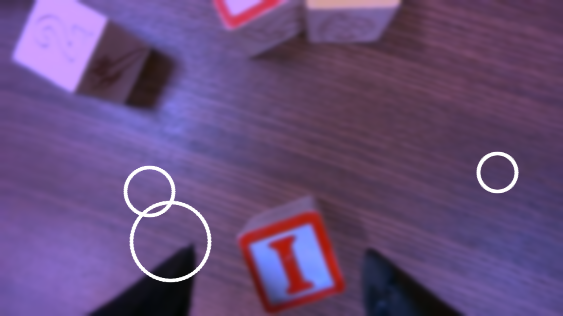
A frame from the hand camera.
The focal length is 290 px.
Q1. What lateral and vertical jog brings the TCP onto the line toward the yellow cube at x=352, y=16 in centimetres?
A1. 2.5 cm right, 7.5 cm up

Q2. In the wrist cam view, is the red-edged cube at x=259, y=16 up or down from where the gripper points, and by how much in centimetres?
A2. 7.5 cm up

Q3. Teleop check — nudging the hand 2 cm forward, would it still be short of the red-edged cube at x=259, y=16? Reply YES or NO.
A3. YES

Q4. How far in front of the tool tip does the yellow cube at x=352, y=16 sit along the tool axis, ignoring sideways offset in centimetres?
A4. Approximately 3.5 cm

